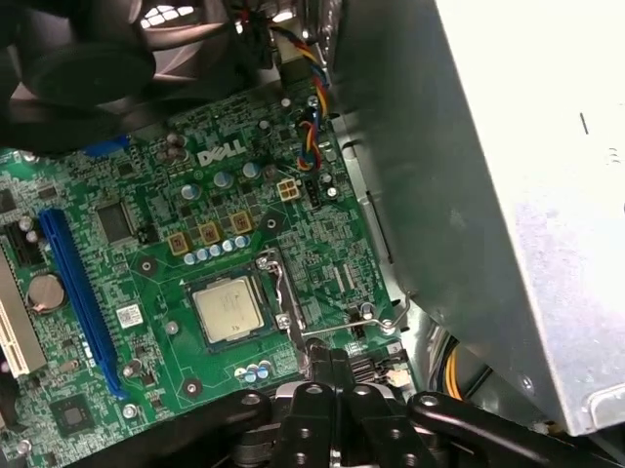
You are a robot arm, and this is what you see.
(1) i need the depth for the green motherboard at x=157, y=245
A: 4.7 cm
B: 22.0 cm
C: 10.2 cm
Solution: B
(2) The grey power-supply box at x=508, y=175 is less than 3 cm from camera, true?
A: Yes
B: No
Solution: B
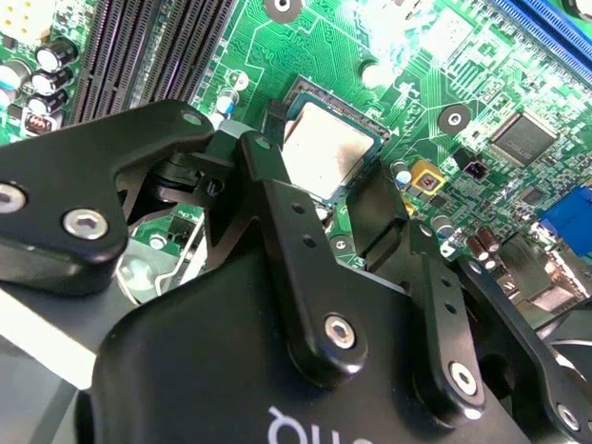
(3) i need the depth for the cpu at x=325, y=151
A: 8.9 cm
B: 14.4 cm
Solution: B
(4) Pixel x=404, y=245 is less than 8.8 cm from camera, true?
A: No
B: Yes
Solution: A
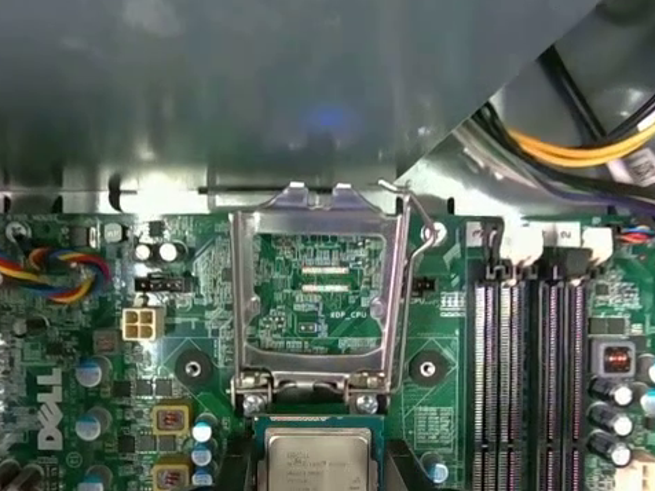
(5) i need the depth for pixel x=7, y=120
A: 17.7 cm
B: 5.2 cm
C: 9.6 cm
D: 2.8 cm
Solution: C
(6) The cpu at x=317, y=483 is less than 8 cm from camera, true?
A: No
B: Yes
Solution: A
